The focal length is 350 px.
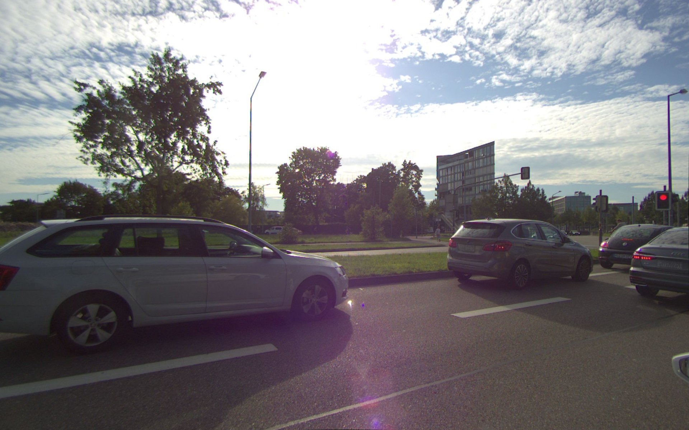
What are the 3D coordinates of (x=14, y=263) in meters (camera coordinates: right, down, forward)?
(-3.38, 0.45, 3.60)

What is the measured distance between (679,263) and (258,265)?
24.5 feet

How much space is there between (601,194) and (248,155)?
21.9m

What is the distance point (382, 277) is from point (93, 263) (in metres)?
6.03

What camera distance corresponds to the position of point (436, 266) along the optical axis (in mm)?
9745

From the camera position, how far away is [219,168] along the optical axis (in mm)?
21735

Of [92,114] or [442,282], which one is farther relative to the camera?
[92,114]

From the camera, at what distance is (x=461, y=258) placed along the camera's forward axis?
8293 millimetres

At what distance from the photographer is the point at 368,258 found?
11.2 metres

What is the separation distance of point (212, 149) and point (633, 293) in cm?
1981

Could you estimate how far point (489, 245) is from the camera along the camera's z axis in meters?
7.88

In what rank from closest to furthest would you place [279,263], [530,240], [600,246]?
[279,263]
[530,240]
[600,246]

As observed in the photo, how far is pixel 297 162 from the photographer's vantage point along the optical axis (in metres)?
79.5

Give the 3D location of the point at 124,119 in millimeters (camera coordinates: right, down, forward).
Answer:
(-11558, -4896, 18367)

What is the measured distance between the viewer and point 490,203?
79.1 meters

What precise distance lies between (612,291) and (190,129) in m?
19.4

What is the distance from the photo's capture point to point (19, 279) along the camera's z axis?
359 cm

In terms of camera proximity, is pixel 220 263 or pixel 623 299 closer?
pixel 220 263

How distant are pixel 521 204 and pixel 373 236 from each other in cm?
5454

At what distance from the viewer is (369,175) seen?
261ft

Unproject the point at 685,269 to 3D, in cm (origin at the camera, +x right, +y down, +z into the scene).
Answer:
(603, 88, 629)

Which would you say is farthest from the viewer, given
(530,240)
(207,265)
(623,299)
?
(530,240)
